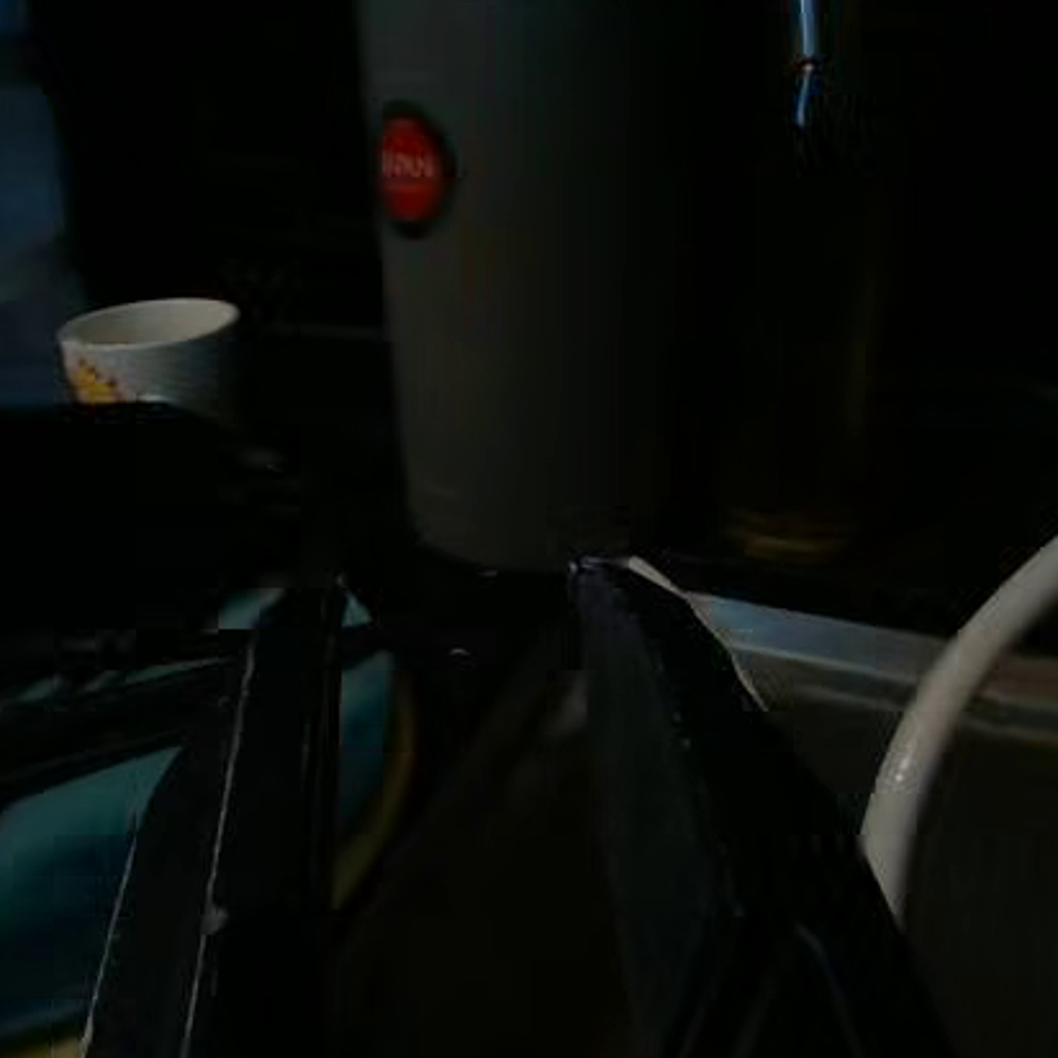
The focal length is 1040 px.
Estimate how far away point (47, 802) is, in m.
0.281
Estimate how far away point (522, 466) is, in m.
0.408
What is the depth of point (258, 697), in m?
0.084
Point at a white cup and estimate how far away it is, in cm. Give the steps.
Location: (139, 350)
Endpoints: (61, 352), (233, 361)
Size in pixels = sqrt((233 - 61)^2 + (361 - 352)^2) = 172 px
Actual size: about 8.1 cm
Depth = focal length * actual size / size in pixels = 1040 * 8.1 / 172 = 49.0 cm
